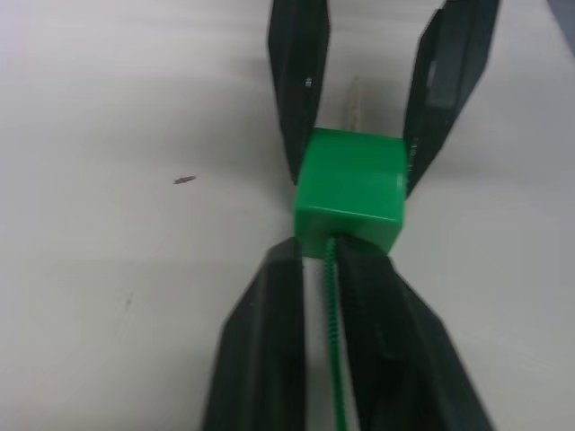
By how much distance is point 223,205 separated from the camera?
0.12 m

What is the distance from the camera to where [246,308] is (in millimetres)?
69

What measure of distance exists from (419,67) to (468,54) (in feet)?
0.05

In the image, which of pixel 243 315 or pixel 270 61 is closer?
pixel 243 315

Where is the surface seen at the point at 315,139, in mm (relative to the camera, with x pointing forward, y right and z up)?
(102, 8, 22)

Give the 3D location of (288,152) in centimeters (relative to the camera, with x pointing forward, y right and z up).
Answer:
(10.6, 0.0, 1.9)

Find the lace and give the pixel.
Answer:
(334,351)

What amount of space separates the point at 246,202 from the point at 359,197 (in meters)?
0.04

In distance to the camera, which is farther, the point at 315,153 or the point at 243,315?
the point at 315,153

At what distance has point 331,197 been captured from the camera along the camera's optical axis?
92 millimetres

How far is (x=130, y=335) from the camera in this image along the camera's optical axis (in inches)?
3.73

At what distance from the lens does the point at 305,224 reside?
97mm

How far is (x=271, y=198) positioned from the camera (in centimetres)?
11.6

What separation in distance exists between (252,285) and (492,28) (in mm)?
92

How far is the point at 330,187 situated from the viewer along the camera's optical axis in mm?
94

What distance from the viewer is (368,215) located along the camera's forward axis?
89 millimetres

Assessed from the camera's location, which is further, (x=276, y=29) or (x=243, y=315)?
(x=276, y=29)

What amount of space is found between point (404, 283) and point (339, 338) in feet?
0.09
